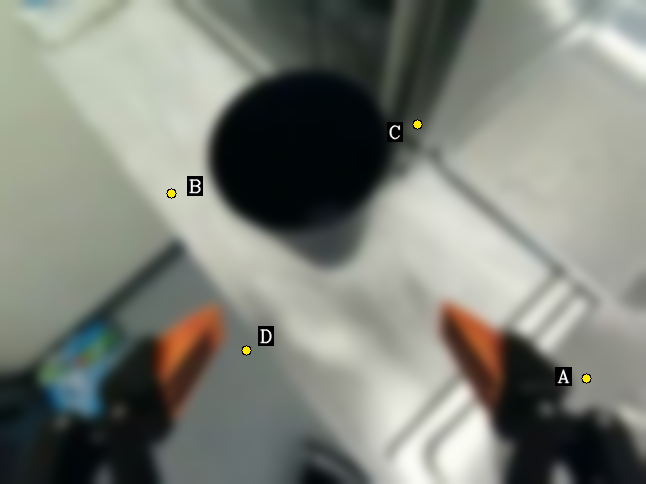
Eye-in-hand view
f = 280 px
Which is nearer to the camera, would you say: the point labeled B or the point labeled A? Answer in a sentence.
That's the point labeled A.
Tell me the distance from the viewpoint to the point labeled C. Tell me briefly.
About 20.1 centimeters.
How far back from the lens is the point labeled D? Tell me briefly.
About 108.1 centimeters.
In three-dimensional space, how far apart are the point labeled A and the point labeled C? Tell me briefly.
Straight line: 26.6 centimeters.
